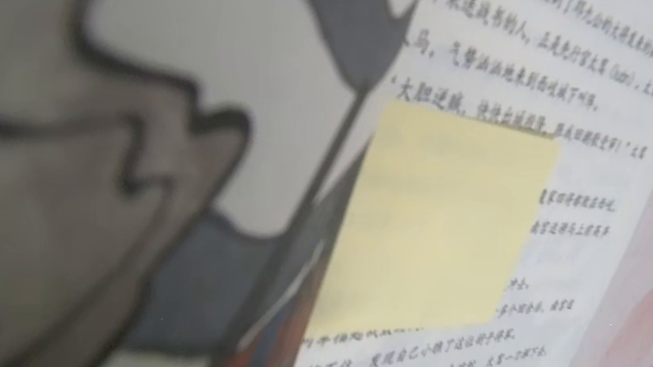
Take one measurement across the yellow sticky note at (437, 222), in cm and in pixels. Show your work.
Real size ~ 5.2 cm
Opposite edges: (403, 327), (472, 120)
Size in pixels = sqrt((472 - 403)**2 + (327 - 120)**2) = 218 px
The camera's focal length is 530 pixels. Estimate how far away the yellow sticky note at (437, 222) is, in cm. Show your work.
Distance from the camera = focal length * real size / size in pixels = 530 * 5.2 / 218 = 12.6 cm
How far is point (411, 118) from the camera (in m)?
0.111
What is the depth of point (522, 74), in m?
0.125
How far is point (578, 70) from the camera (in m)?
0.136
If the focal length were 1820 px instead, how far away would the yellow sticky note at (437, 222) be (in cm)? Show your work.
Distance from the camera = focal length * real size / size in pixels = 1820 * 5.2 / 218 = 43.4 cm
